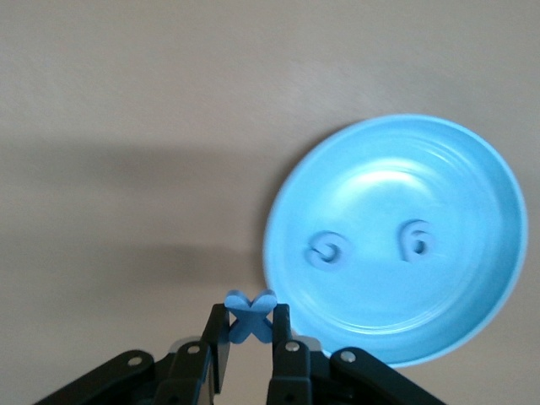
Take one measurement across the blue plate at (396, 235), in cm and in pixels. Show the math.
Physical size ≈ 19.9 cm
Edges: (270, 211), (522, 264)
Size in pixels = sqrt((522 - 270)^2 + (264 - 211)^2) = 258 px
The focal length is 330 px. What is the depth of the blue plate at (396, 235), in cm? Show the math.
Depth = focal length * physical size / size in pixels = 330 * 19.9 / 258 = 25.5 cm
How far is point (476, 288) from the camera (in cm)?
26.3
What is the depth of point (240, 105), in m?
0.237
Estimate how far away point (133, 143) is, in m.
0.237
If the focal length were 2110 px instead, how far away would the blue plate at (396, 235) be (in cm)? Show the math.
Depth = focal length * physical size / size in pixels = 2110 * 19.9 / 258 = 162.7 cm
